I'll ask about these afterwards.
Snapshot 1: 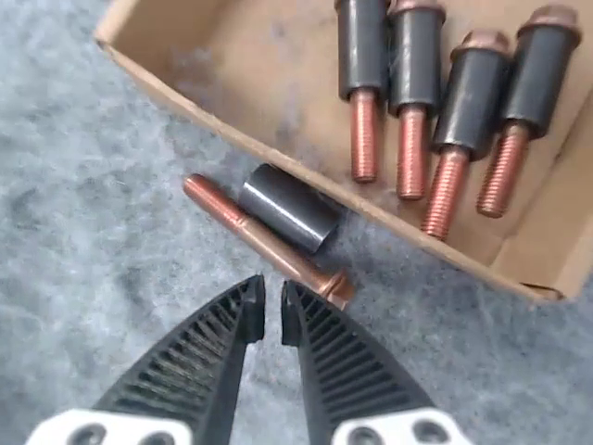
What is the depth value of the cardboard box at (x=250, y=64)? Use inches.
About 6.7 in

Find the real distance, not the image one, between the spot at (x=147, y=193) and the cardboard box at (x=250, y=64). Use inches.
About 2.6 in

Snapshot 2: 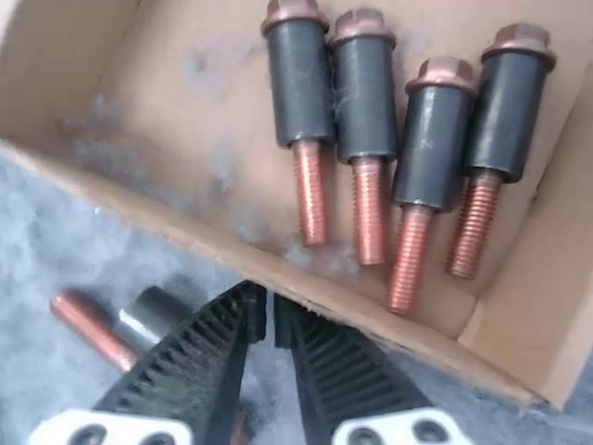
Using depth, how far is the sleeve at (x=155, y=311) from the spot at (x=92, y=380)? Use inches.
About 1.3 in

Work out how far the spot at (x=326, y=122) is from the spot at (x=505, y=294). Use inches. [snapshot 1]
About 3.6 in

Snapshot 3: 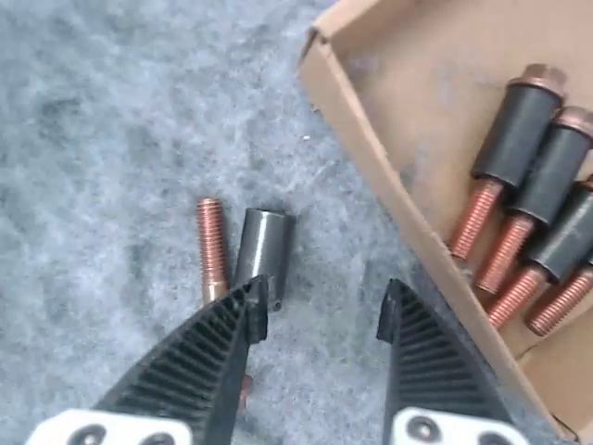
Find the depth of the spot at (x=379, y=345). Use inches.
About 6.4 in

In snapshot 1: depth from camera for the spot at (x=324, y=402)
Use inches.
About 3.3 in

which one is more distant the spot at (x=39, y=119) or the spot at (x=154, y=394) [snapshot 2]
The spot at (x=39, y=119)

